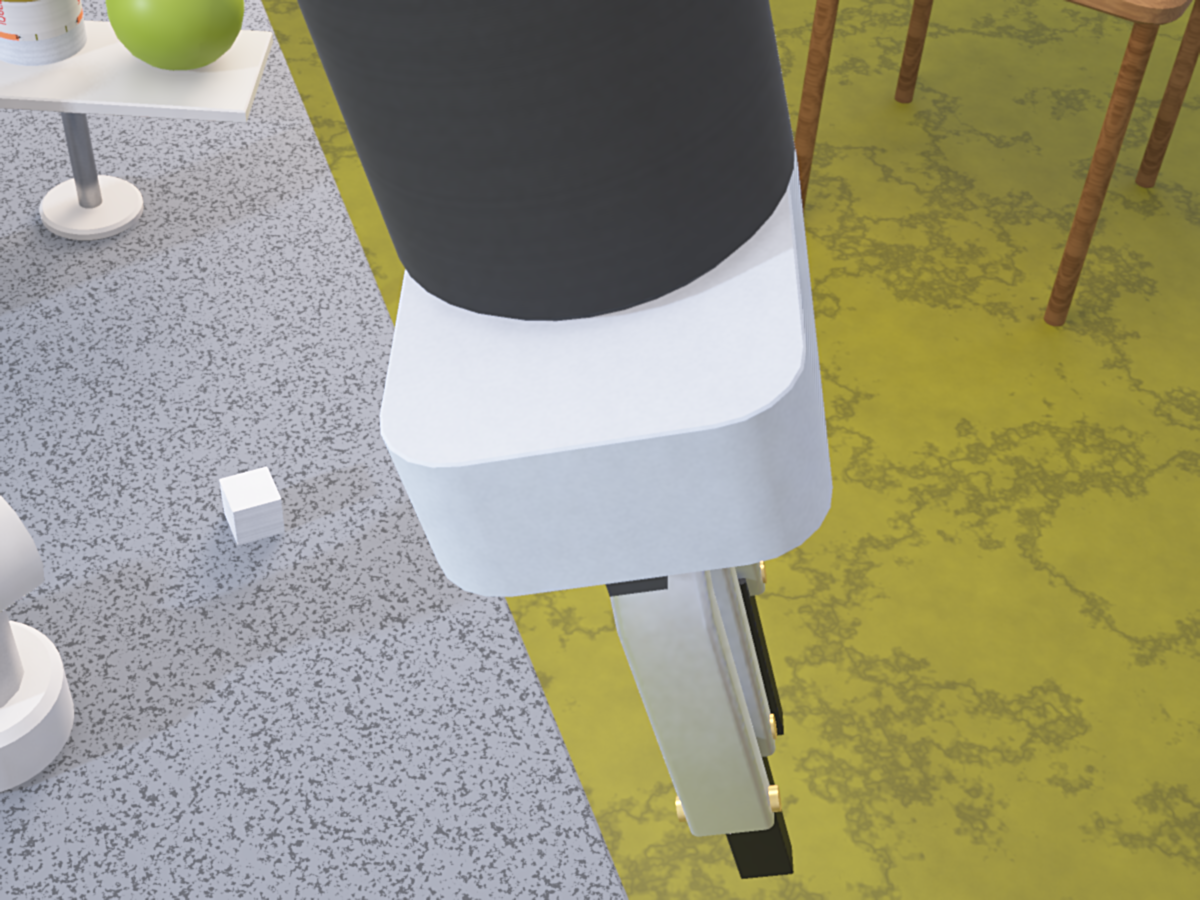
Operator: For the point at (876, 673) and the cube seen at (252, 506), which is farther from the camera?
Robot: point at (876, 673)
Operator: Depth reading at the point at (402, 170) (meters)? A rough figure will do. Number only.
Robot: 0.21
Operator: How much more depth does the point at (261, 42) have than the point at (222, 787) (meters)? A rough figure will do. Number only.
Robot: 0.23
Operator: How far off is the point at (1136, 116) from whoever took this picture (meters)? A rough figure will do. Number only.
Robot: 2.50
